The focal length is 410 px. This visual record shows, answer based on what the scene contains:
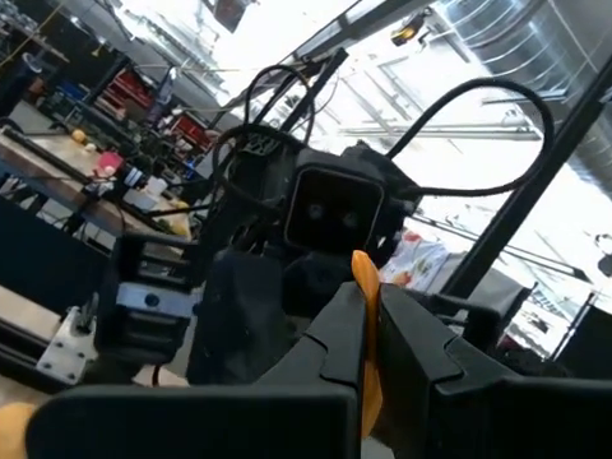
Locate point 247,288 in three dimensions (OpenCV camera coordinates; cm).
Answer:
(-2.3, 2.4, 16.8)

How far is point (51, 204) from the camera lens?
148.7cm

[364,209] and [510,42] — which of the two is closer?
[364,209]

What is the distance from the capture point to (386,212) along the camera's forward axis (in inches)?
8.25

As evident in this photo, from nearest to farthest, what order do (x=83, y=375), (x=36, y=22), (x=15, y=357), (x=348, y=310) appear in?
(x=348, y=310) → (x=15, y=357) → (x=83, y=375) → (x=36, y=22)

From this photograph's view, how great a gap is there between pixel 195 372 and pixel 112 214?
1.439 meters

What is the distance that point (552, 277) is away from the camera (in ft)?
11.296

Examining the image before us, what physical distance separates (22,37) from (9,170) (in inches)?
165.59

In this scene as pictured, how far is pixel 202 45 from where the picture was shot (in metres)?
4.617

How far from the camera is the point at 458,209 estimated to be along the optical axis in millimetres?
4050

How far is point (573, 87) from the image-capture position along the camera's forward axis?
1.844 m

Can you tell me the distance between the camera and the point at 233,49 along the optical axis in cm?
461.4

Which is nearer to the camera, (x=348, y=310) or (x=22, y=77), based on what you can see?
(x=348, y=310)

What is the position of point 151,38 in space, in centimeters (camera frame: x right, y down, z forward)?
(-166.0, -205.1, 455.0)

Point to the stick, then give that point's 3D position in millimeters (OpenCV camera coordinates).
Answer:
[367, 277], at (15, 12, 102)

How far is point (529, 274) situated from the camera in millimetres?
3535

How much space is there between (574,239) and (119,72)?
4.124 metres

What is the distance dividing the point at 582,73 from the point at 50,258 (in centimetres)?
225.5
